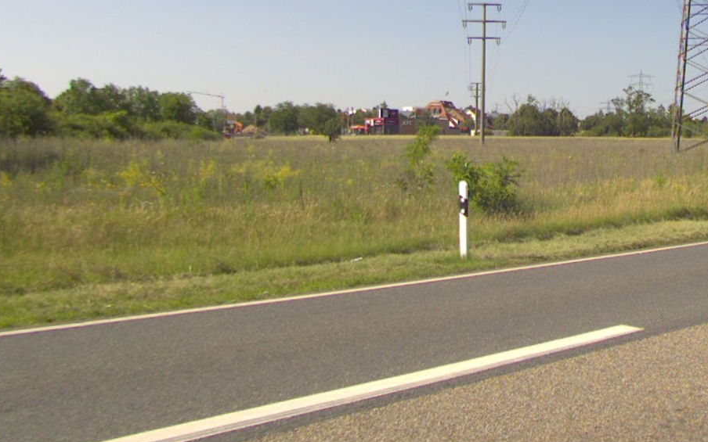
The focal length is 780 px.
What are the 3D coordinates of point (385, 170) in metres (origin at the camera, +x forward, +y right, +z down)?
(28.92, 1.22, -1.77)

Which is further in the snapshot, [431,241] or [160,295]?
[431,241]

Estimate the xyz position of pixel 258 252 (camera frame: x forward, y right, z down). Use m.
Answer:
(11.31, -1.27, 0.40)

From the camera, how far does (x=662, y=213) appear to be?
55.0 feet

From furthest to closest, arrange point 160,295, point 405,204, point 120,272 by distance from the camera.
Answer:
point 405,204, point 120,272, point 160,295

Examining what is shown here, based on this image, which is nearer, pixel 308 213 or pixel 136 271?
pixel 136 271

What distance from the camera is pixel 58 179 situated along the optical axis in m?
21.9

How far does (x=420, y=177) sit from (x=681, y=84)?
1914 inches

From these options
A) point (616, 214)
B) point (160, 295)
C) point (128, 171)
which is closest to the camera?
point (160, 295)

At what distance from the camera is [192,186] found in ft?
75.1

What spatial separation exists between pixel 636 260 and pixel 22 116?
51877mm

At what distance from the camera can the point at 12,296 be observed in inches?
364

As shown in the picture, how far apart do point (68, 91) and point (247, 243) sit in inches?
3115

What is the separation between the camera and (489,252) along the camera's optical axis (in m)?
12.3

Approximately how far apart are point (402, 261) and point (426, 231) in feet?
11.5

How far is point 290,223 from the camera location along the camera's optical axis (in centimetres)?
1451

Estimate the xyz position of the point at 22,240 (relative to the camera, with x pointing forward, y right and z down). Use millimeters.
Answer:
(10452, -3952, 190)

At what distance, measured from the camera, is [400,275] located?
9.76 meters

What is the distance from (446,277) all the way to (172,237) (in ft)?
17.3

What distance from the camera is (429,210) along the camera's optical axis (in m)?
16.9

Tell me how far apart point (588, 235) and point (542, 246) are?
190 centimetres

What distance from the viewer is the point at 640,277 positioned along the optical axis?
9383 millimetres

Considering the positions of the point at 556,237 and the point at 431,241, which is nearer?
the point at 431,241
